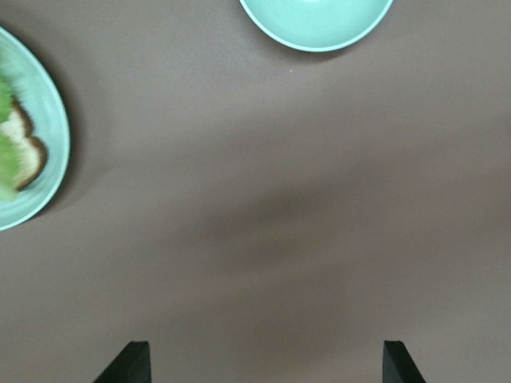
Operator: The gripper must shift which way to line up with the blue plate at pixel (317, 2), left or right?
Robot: Right, judging by the image.
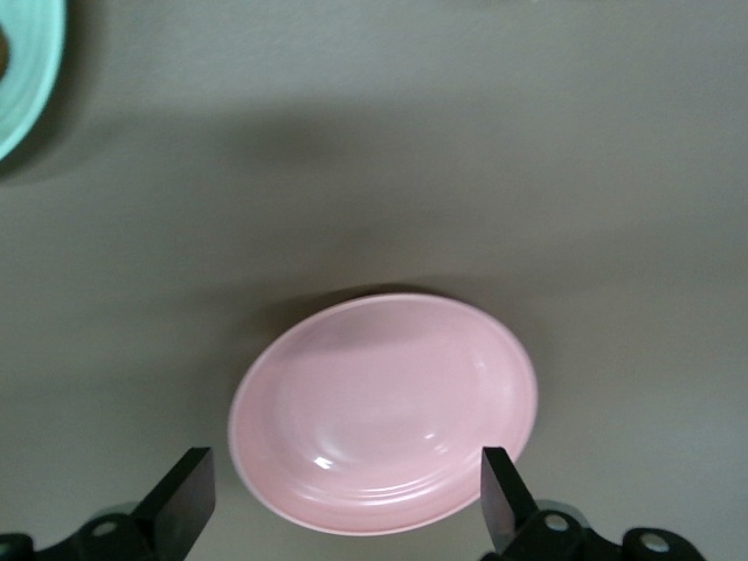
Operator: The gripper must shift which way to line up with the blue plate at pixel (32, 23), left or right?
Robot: Left, judging by the image.
